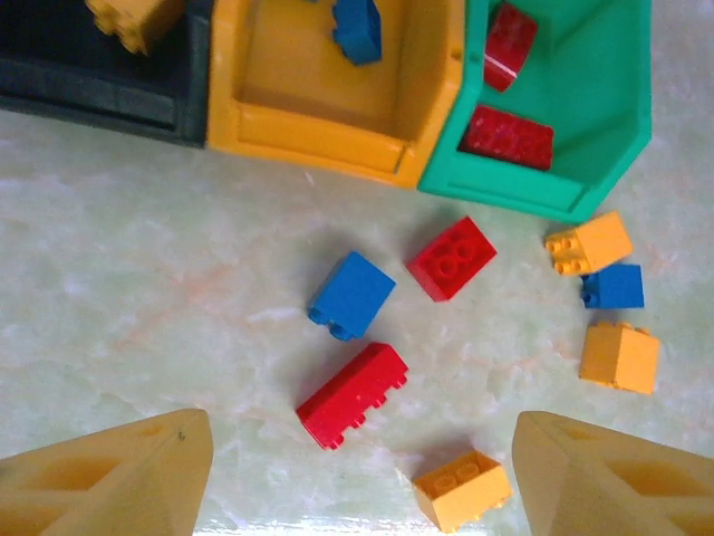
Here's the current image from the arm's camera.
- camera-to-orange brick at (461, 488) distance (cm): 24.7
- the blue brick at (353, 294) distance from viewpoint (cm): 24.4
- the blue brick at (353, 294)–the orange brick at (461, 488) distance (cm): 12.6
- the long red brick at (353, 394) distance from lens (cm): 23.7
